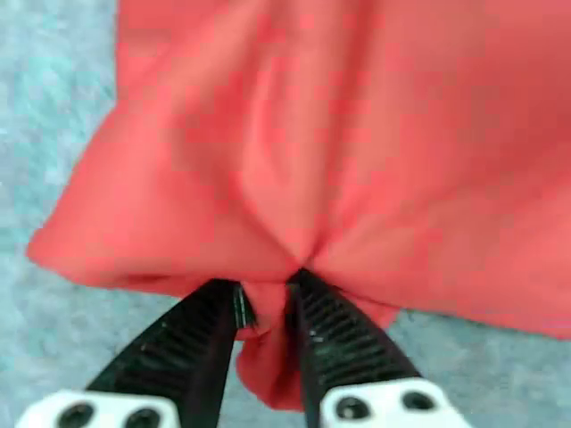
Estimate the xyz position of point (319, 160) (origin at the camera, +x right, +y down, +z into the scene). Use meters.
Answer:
(0.012, -0.013, 0.109)

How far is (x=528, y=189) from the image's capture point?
0.112 m

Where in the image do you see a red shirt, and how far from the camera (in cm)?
[339,134], 11.0 cm

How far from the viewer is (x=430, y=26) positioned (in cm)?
10.9

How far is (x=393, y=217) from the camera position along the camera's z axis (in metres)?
0.111

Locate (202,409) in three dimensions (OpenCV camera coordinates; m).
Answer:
(-0.015, 0.041, 0.085)

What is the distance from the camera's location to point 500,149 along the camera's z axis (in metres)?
0.112

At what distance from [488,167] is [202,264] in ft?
0.270

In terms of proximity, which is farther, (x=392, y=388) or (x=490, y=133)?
(x=490, y=133)

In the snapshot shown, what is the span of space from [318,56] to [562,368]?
4.79 inches

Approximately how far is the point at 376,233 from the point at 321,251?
0.62 inches

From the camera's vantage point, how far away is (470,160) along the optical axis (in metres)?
0.112

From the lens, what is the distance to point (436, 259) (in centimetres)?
11.0

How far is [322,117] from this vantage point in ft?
0.353

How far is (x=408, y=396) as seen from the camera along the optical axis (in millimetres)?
75

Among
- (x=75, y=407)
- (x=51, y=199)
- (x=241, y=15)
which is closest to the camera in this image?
(x=75, y=407)

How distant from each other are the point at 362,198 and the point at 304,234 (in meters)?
0.019
